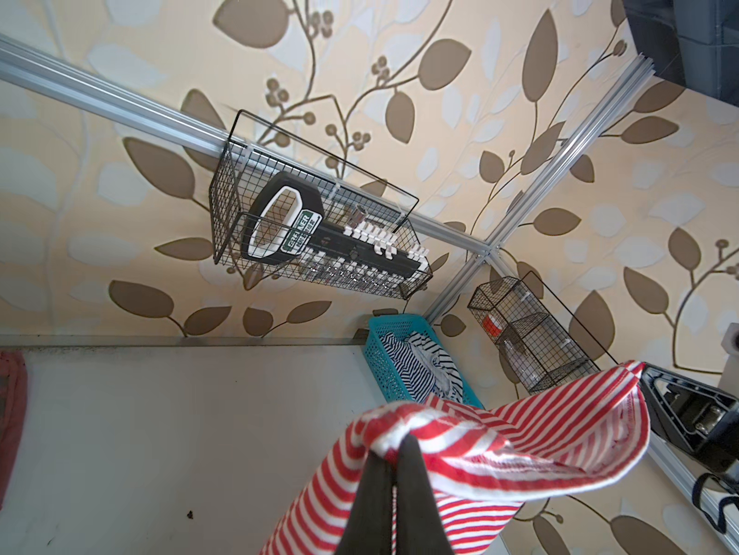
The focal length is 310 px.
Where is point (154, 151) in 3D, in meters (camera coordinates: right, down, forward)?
(-0.298, -0.165, 0.462)

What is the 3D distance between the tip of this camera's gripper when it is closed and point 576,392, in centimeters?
19.3

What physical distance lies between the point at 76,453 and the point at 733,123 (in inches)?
48.70

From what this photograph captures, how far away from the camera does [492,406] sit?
33.61 inches

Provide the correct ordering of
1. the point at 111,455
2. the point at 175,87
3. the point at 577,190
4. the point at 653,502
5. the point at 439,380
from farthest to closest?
the point at 439,380
the point at 577,190
the point at 653,502
the point at 111,455
the point at 175,87

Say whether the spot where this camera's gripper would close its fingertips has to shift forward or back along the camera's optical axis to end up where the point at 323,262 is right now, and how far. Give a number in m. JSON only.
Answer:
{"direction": "forward", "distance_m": 0.395}

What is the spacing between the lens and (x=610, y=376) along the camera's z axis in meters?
0.221

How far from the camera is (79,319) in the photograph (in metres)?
0.590

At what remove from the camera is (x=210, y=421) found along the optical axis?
0.599m

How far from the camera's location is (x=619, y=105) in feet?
2.256

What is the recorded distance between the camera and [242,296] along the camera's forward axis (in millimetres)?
694

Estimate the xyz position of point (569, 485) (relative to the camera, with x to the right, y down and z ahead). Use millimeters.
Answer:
(82, 80, 120)

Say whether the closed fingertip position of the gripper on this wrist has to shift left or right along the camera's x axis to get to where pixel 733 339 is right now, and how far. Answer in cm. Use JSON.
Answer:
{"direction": "right", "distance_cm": 38.5}

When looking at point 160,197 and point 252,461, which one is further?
point 252,461

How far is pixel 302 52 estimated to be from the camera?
1.462ft

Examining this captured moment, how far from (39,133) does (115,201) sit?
99mm

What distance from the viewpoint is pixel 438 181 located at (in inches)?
26.78

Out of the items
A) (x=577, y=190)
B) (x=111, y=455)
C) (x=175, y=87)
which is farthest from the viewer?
(x=577, y=190)

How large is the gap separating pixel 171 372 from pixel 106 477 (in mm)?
178

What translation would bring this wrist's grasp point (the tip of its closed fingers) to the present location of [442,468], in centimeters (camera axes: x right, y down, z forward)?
(1.7, 0.9, 0.8)

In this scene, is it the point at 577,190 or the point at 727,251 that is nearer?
the point at 727,251

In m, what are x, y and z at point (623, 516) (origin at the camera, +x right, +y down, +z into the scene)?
(0.531, 0.465, 0.601)

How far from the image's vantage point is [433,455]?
0.101 metres

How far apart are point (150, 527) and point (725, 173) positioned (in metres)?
1.124

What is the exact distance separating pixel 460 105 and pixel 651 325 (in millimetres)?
577

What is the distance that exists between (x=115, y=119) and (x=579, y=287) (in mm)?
904
